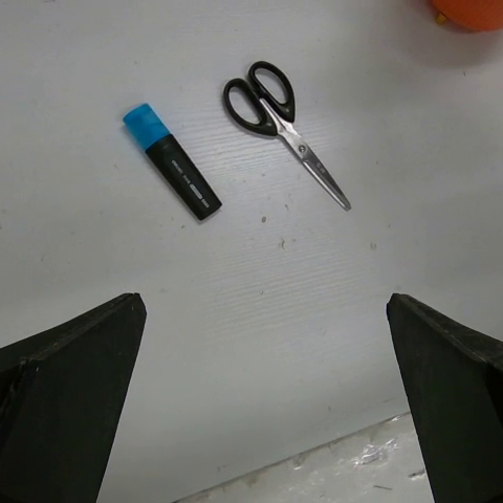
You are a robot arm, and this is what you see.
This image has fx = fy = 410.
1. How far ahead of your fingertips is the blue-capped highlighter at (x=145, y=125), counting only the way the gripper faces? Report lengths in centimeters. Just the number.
20.9
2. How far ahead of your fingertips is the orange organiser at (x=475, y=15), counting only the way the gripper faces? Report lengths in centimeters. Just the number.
35.9
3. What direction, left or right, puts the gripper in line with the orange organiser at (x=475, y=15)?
right
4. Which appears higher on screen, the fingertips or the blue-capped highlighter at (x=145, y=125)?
the blue-capped highlighter at (x=145, y=125)
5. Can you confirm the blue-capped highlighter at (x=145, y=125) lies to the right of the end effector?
no
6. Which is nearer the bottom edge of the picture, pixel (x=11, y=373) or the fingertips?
pixel (x=11, y=373)
